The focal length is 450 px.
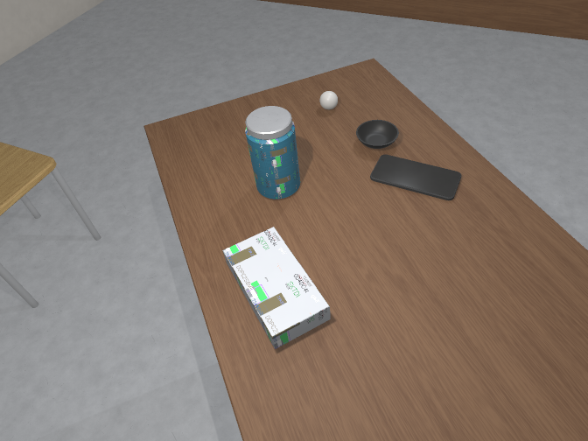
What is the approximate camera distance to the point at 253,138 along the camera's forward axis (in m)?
0.74

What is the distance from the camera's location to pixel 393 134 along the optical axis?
90.5cm

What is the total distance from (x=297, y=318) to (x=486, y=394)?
258 millimetres

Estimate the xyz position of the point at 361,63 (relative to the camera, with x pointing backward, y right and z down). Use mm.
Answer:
(-1121, 169, -390)

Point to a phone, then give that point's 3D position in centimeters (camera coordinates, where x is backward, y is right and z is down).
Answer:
(416,177), at (-82.5, 22.6, -7.9)

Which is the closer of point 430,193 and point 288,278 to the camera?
point 288,278

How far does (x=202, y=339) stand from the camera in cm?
170.7

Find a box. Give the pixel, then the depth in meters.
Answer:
(276, 287), 0.658 meters

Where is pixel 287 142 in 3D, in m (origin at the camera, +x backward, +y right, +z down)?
(-0.740, -0.011, -0.128)

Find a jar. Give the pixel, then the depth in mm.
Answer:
[273,151], 741 mm

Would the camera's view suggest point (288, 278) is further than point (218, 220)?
No

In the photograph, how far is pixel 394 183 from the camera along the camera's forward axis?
0.82 m

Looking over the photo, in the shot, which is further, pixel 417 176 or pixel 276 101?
pixel 276 101

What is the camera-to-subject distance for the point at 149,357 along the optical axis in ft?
5.50

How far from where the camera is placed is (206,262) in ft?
2.45

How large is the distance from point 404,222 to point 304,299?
240mm

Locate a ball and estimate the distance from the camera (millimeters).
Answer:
[328,100], 973 millimeters

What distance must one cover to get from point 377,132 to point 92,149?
209.2 cm

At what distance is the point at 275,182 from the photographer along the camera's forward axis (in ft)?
2.60

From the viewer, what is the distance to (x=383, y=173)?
839mm

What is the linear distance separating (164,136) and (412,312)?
645 mm
